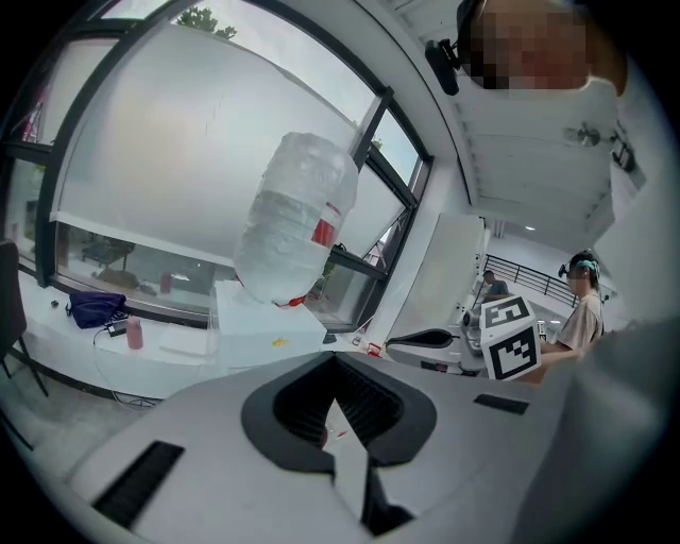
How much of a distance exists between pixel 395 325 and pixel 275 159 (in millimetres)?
1540

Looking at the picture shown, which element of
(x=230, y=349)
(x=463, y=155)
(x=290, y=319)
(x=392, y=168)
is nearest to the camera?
(x=230, y=349)

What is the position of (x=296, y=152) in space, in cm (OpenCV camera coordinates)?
(-9.5, -27.5, 31.0)

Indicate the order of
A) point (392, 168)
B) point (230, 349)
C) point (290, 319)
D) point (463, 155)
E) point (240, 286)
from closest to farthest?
1. point (230, 349)
2. point (290, 319)
3. point (240, 286)
4. point (392, 168)
5. point (463, 155)

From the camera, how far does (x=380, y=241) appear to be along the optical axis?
5.572ft

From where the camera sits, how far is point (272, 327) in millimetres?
342

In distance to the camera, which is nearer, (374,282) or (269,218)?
(269,218)

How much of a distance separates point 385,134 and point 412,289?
1.49 m

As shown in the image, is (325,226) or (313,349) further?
(313,349)

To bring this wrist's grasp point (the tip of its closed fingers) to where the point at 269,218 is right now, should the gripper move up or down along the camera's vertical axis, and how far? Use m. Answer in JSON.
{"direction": "up", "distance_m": 0.171}

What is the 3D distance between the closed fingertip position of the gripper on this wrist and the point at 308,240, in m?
0.29

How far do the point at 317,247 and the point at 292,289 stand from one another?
0.12m

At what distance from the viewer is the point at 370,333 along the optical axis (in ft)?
5.29

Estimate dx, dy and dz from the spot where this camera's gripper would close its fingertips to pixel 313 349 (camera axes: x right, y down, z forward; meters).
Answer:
(-0.082, 0.175, 0.337)

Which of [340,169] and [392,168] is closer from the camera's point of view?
[340,169]

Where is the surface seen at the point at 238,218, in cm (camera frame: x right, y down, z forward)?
(-54.0, -29.2, 75.8)

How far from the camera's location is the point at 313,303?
1.37 m

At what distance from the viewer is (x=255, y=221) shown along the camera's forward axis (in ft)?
1.08

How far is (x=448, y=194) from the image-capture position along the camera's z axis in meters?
1.46

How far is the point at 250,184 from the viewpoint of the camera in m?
0.73

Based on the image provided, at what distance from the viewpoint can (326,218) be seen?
368 millimetres

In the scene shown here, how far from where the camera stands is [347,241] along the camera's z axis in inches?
55.07

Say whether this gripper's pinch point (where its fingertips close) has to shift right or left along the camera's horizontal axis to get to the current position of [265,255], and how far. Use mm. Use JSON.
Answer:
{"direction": "left", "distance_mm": 169}

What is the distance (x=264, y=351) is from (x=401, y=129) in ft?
6.83

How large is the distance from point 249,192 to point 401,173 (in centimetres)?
147.9

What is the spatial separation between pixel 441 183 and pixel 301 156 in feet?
5.95

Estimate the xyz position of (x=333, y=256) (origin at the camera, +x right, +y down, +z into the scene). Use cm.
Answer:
(-4.1, -11.5, 115.1)
